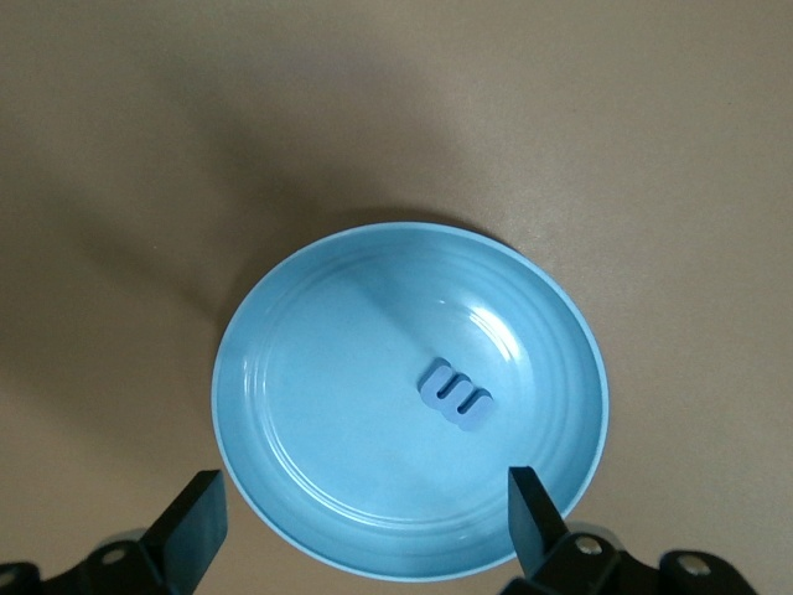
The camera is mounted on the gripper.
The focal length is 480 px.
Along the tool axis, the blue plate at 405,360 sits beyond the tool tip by 88 mm.
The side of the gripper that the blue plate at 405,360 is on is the right.
